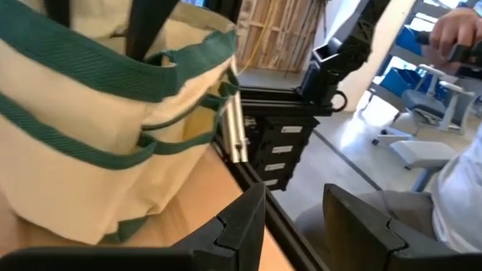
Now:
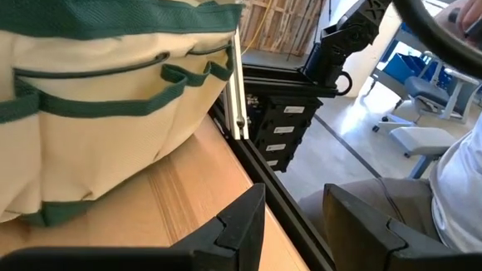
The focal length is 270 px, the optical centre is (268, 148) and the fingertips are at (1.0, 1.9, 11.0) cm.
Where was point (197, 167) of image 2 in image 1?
[197, 193]
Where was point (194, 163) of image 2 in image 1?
[194, 189]
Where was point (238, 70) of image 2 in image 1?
[235, 94]
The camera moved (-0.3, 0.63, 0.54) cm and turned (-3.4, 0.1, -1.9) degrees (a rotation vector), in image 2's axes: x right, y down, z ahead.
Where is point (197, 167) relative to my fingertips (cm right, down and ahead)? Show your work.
In image 1: (197, 193)
Lens distortion: small
Corrected for the turn = (197, 193) rotated by (3.4, -0.1, 1.9) degrees = (196, 174)
Disparity in y = 174 − 167 = 7 px, too small to triangulate
Depth ≈ 26.3 cm
Right of the camera = (x − centre x) × depth / focal length = (197 − 268) × 26.3 / 270 = -6.9 cm
Down from the camera = (y − centre y) × depth / focal length = (167 − 148) × 26.3 / 270 = 1.9 cm
From the fingertips = (right, down, depth) − fingertips = (-6.9, 1.9, 26.3) − (1.0, 1.9, 11.0) = (-7.9, 0.0, 15.3) cm
Between the fingers? no
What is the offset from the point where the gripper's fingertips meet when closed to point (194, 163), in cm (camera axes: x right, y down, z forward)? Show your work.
In image 1: (194, 189)
Lens distortion: small
Corrected for the turn = (194, 189) rotated by (3.4, -0.1, 1.9) degrees = (193, 170)
Disparity in y = 170 − 163 = 7 px, too small to triangulate
Depth ≈ 26.5 cm
Right of the camera = (x − centre x) × depth / focal length = (194 − 268) × 26.5 / 270 = -7.3 cm
Down from the camera = (y − centre y) × depth / focal length = (163 − 148) × 26.5 / 270 = 1.5 cm
From the fingertips = (right, down, depth) − fingertips = (-7.3, 1.5, 26.5) − (1.0, 1.9, 11.0) = (-8.3, -0.4, 15.5) cm
Between the fingers? no
